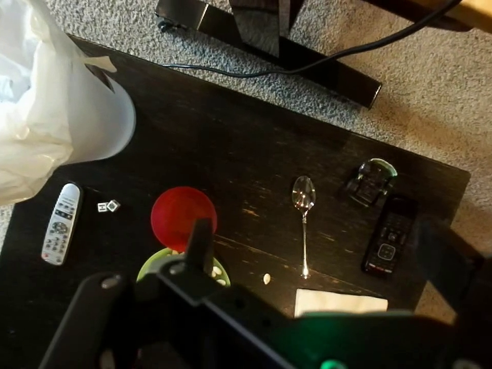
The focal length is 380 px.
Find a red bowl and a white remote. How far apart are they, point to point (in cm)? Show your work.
Red bowl: at (176, 213), depth ≈ 71.4 cm
White remote: at (60, 226), depth ≈ 74.2 cm
Difference in the image plane ≈ 23.4 cm
Depth difference = 74.2 − 71.4 = 2.8 cm
Distance = √(difference in the image plane² + depth difference²) = √(23.4² + 2.8²) = 23.6 cm
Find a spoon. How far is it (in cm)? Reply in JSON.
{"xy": [303, 198], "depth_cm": 69.6}
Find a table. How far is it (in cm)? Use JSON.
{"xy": [221, 148], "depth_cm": 70.6}
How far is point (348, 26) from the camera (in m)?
1.04
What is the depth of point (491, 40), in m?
1.01
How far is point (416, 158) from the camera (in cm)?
66.7
